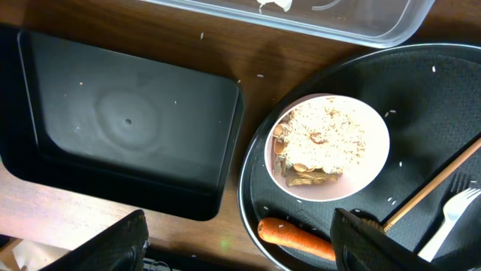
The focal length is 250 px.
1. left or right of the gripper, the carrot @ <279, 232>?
Right.
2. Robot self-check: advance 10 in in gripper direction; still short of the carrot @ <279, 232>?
Nope.
